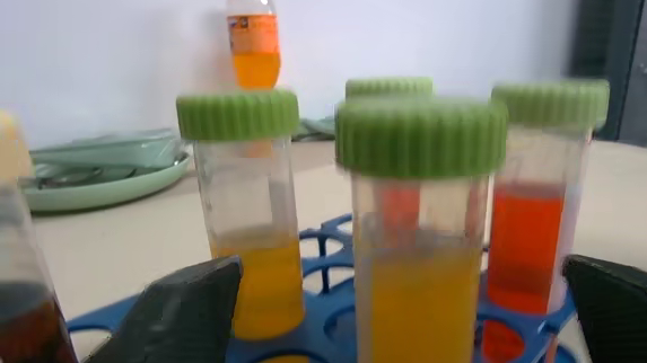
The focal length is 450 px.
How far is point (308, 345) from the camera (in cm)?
13.6
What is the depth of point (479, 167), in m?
0.08
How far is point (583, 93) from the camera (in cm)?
12.3
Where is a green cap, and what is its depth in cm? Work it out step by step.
Pixel: (239, 116)
Edges: (179, 117), (298, 113)
Span in the image = sqrt((298 - 179)^2 + (117 - 113)^2) = 119 px
Actual span: about 3.3 cm
Distance from the camera = focal length * actual span / span in the image = 450 * 3.3 / 119 = 12.5 cm
